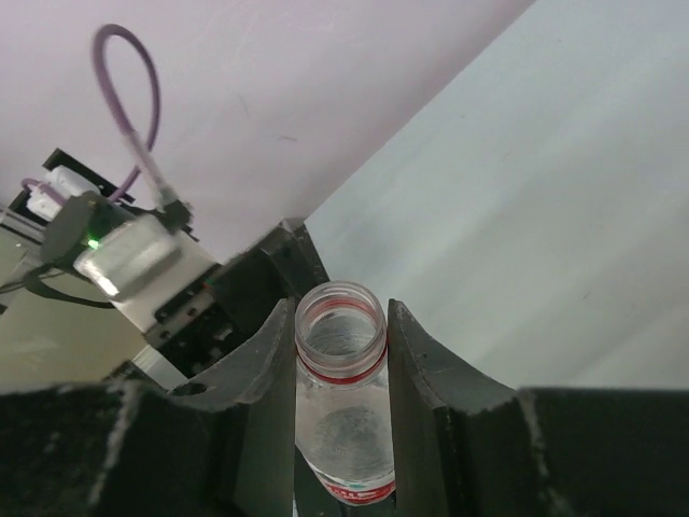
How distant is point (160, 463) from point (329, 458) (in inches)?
6.47

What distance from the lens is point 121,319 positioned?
89.5 centimetres

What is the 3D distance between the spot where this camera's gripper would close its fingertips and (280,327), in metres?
0.04

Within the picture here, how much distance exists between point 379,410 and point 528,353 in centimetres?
28.0

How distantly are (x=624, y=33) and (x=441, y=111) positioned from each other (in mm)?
268

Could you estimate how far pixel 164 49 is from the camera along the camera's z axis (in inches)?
25.07

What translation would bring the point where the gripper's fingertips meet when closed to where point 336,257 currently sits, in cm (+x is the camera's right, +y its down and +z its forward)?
(-2.0, -2.2, 54.0)

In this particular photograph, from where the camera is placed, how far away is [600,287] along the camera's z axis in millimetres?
397

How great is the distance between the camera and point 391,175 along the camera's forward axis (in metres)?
0.71

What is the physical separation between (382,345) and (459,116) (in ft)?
2.01

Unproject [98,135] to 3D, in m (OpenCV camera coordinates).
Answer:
(-0.406, -0.204, 0.675)

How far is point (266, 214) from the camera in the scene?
2.766 feet

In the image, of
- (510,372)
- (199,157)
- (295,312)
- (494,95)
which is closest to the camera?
(295,312)

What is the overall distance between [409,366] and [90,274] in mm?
194

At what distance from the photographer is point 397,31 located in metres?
0.72

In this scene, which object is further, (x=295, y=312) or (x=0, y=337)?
(x=0, y=337)

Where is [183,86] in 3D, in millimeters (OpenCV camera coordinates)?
(-267, -281, 673)

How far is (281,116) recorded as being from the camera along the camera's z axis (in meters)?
0.74

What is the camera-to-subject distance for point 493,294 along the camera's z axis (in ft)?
1.53

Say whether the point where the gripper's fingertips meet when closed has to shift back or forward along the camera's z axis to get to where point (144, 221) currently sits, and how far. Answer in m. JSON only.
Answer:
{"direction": "forward", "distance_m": 0.067}

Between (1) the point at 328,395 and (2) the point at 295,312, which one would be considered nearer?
(2) the point at 295,312

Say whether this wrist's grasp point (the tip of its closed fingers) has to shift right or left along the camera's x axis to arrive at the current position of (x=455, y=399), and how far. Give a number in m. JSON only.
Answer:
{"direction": "right", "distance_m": 0.018}

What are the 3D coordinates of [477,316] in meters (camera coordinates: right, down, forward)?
(0.142, 0.061, 0.466)

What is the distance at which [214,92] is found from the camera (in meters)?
0.69

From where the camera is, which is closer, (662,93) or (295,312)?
(295,312)

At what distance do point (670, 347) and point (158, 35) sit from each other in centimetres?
74.1

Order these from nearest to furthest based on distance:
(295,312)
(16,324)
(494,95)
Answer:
1. (295,312)
2. (494,95)
3. (16,324)
